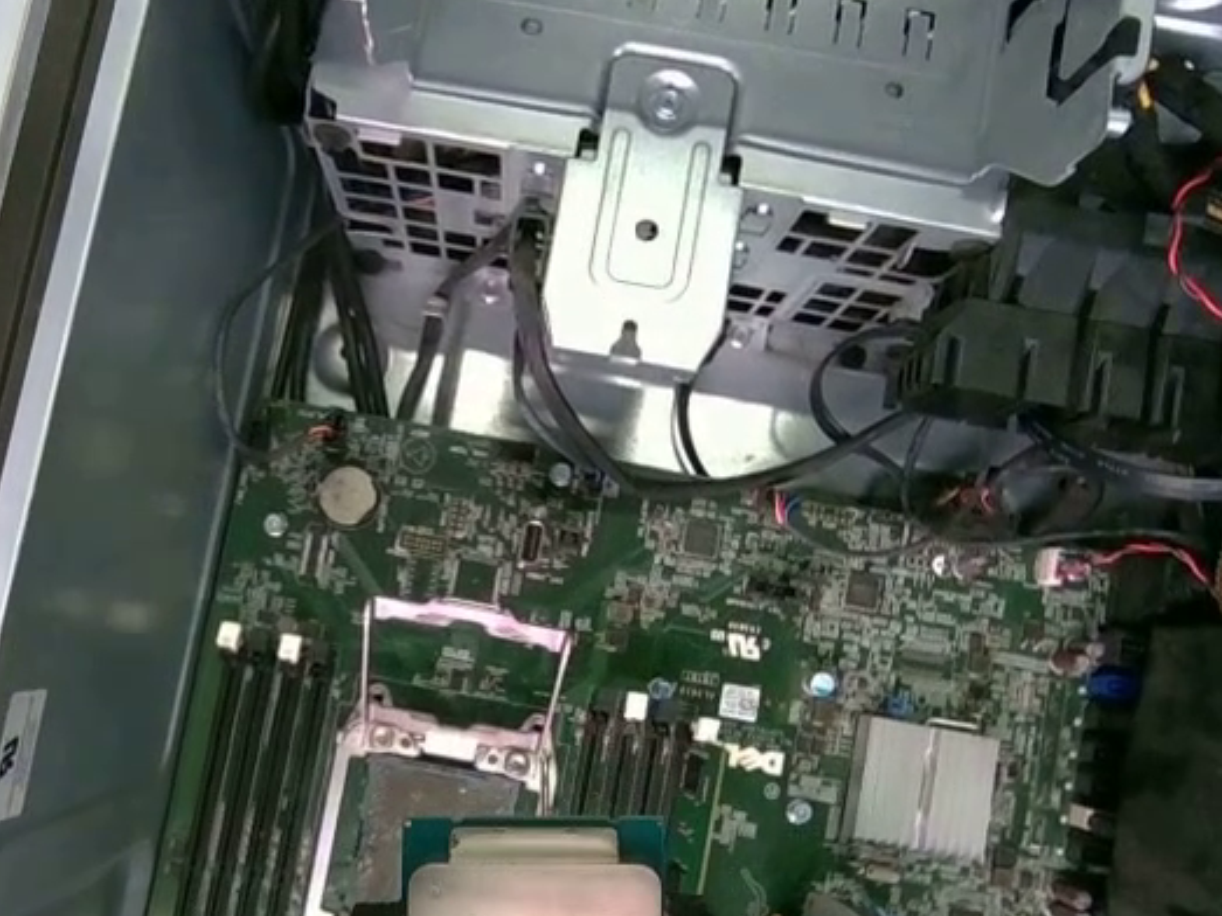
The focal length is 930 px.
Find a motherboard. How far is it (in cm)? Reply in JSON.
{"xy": [456, 629], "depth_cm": 31.9}
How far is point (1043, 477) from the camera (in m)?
0.32
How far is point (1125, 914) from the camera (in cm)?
28.1
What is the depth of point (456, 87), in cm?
25.1
